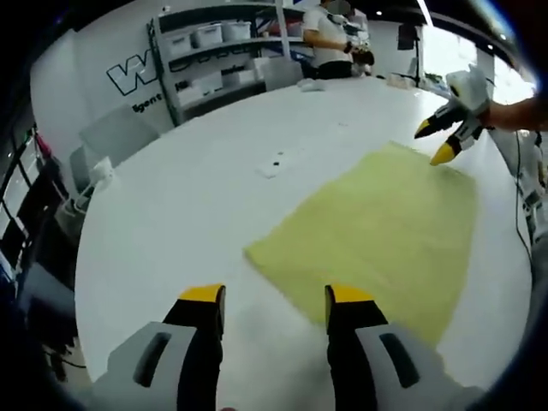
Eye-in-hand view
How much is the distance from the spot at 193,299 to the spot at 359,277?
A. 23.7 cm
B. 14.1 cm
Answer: B
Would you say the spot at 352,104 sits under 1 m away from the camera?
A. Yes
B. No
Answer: A
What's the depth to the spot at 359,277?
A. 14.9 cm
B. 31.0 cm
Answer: A
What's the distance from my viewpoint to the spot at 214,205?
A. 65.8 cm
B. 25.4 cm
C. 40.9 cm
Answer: B
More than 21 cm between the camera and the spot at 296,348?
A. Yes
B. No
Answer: B
